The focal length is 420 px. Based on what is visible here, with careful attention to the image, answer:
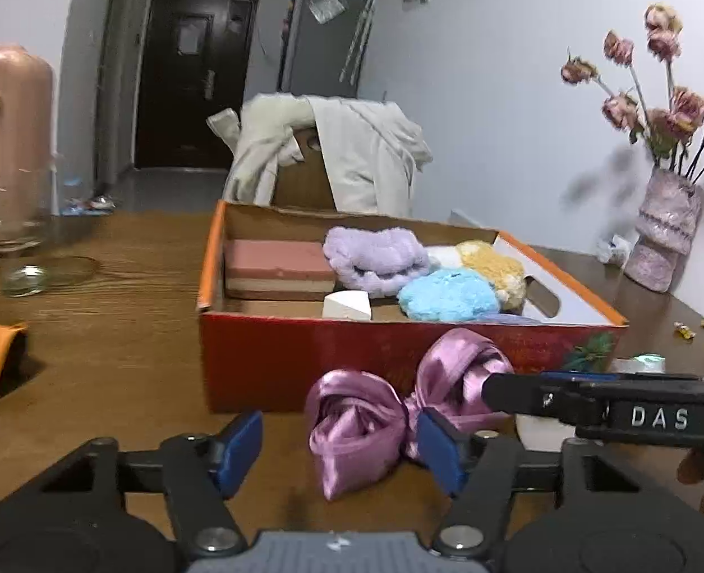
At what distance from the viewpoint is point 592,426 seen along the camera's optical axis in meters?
0.130

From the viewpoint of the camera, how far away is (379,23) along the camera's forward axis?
2417mm

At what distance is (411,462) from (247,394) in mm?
104

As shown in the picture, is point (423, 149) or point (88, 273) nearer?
point (88, 273)

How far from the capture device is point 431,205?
1.817 meters

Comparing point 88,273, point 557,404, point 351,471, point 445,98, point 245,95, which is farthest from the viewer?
point 245,95

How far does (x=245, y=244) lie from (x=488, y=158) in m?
1.247

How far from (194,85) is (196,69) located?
0.610 ft

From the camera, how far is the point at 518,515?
7.74 inches

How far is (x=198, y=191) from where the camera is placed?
352.7 centimetres

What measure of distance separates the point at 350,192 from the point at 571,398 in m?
1.000

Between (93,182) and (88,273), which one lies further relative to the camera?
(93,182)

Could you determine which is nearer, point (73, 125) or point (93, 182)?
point (73, 125)

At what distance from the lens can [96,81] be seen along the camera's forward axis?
2530 mm

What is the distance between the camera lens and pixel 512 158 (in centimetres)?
127.7

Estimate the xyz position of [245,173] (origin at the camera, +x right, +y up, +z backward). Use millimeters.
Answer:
(-267, 287, -1013)

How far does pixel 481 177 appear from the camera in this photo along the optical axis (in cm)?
145.8

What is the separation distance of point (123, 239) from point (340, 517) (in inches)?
16.60

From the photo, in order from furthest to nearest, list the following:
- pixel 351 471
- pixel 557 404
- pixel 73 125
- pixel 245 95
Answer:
1. pixel 245 95
2. pixel 73 125
3. pixel 351 471
4. pixel 557 404

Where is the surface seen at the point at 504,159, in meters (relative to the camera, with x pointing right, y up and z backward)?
(0.520, 0.438, -1.321)

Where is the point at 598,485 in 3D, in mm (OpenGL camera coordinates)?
(56, -43, -74)

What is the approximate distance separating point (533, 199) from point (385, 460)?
3.836 feet

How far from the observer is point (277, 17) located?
3791mm
